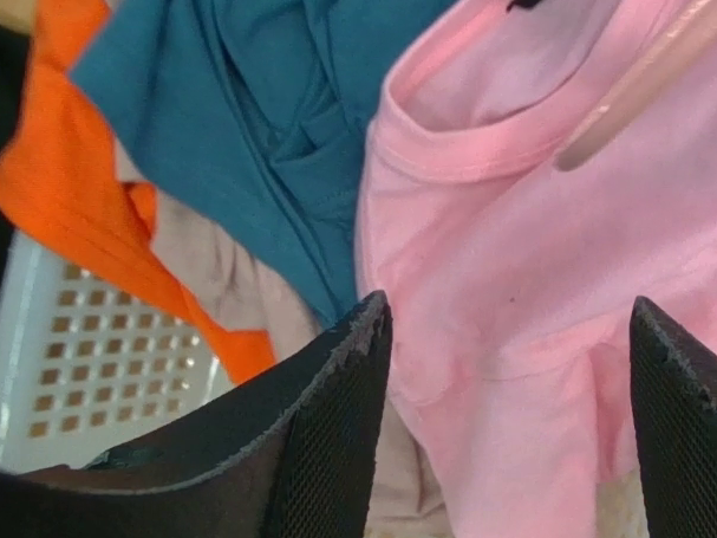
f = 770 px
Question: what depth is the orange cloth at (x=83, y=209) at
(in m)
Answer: About 0.311 m.

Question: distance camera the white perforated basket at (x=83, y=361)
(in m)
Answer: About 0.341 m.

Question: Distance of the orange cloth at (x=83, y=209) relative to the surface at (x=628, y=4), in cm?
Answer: About 21.5 cm.

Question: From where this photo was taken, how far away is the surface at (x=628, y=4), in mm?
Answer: About 251 mm.

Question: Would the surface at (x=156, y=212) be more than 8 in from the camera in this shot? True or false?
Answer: True.

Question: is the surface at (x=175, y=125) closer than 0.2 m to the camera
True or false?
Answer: False.

